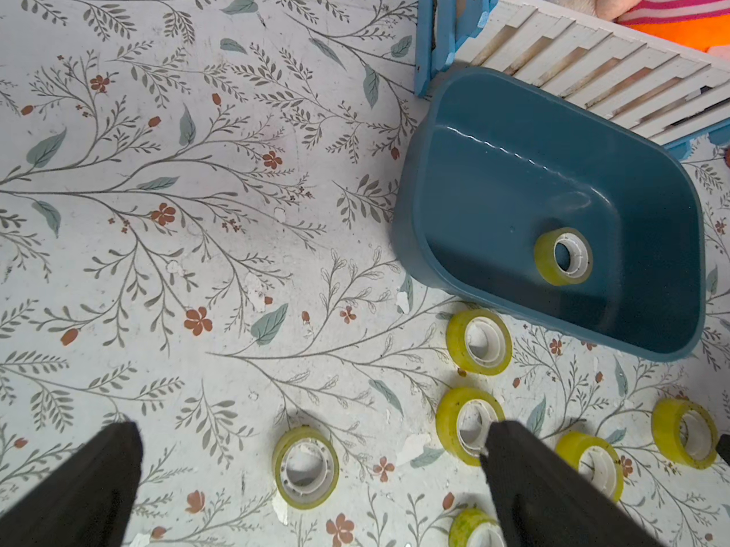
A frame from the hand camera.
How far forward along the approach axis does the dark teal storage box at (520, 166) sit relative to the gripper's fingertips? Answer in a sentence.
That'd be 28.2 centimeters.
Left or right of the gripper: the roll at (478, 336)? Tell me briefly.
Right.
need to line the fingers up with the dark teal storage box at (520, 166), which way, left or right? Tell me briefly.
Easy: right.
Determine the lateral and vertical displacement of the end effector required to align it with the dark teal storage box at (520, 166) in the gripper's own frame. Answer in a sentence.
Move 18.4 centimeters right and 2.9 centimeters down.
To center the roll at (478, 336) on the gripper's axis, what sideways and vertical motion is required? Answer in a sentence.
The gripper should go 12.5 centimeters right and 12.9 centimeters down.
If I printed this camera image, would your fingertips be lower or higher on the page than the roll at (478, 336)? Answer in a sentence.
The fingertips are lower in the camera image.
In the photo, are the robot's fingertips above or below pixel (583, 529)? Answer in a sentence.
The robot's fingertips appear above pixel (583, 529) in the photo.
